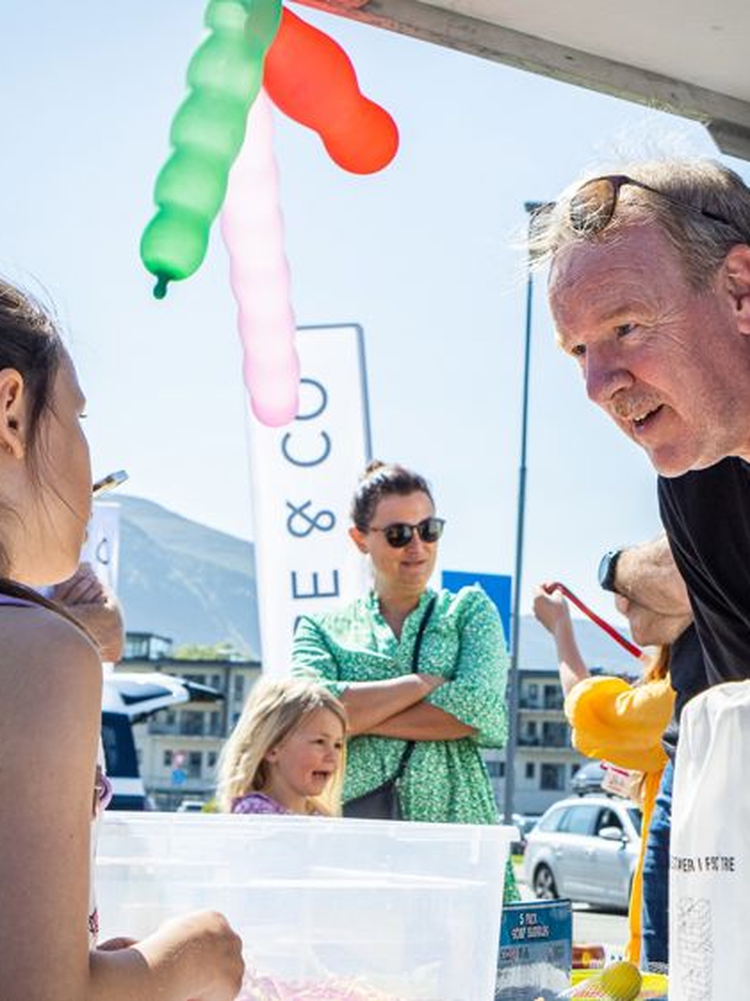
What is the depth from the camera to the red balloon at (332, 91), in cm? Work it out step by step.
Edge pixels: (272, 41), (394, 159)
True size across the view ~ 30.2 cm
Apparent size = sqrt((394 - 272)**2 + (159 - 41)**2) = 170 px
Focal length ~ 1570 px
Distance = focal length * true size / apparent size = 1570 * 30.2 / 170 = 278.9 cm
